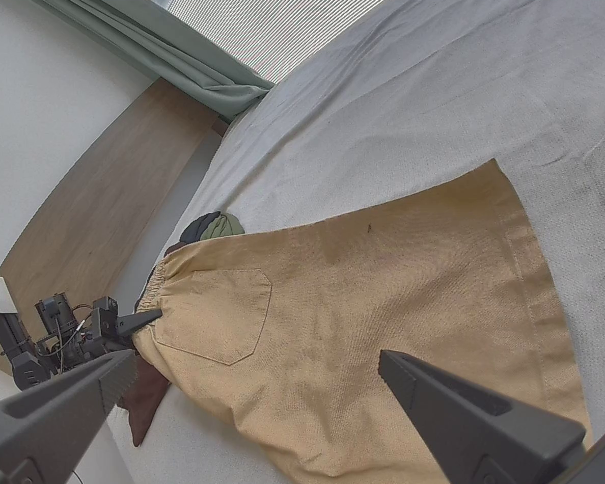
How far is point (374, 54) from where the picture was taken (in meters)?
0.529

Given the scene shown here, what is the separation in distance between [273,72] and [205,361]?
1313 millimetres

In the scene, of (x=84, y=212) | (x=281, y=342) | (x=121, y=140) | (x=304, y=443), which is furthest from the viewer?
(x=121, y=140)

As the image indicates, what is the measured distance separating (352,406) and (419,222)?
0.539 ft

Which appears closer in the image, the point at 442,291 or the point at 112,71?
the point at 442,291

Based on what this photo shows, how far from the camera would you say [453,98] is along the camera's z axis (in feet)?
0.965

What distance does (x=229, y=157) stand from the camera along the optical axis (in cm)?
94.4

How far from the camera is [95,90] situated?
86.8 cm

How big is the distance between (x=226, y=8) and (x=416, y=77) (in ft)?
3.451

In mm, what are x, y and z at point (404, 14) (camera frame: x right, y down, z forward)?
(297, -585, 543)

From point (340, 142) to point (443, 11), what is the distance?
386 mm

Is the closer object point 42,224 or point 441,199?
point 441,199

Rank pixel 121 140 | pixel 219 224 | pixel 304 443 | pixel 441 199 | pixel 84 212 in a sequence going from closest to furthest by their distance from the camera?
1. pixel 304 443
2. pixel 441 199
3. pixel 219 224
4. pixel 84 212
5. pixel 121 140

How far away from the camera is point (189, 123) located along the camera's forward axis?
1.185 meters

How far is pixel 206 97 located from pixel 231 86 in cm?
13.5

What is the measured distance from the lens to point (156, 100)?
1070 millimetres

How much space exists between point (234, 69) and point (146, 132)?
51.9cm

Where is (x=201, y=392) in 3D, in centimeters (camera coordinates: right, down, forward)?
(-9.8, 15.8, 24.1)

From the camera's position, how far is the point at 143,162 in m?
0.976

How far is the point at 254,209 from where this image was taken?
0.539 metres

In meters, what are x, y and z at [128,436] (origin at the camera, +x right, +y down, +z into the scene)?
(-0.338, 0.417, 0.403)

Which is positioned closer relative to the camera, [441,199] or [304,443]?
[304,443]

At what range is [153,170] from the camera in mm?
1002
